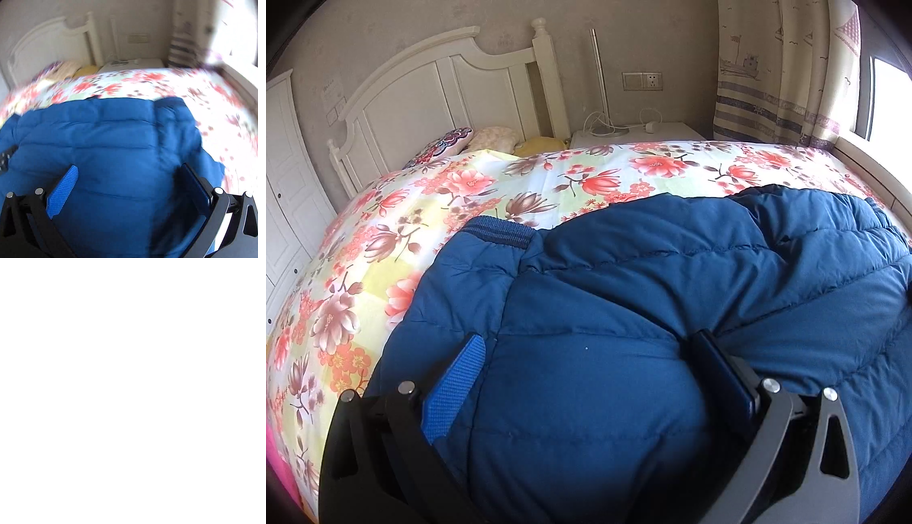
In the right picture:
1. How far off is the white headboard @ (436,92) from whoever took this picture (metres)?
0.750 m
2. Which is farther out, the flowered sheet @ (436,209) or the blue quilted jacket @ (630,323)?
The flowered sheet
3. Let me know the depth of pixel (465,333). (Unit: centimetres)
10.4 cm
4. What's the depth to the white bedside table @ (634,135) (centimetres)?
81.6 cm
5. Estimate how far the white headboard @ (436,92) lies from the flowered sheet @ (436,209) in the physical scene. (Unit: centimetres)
95.9 cm
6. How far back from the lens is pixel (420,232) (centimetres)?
25.4 cm
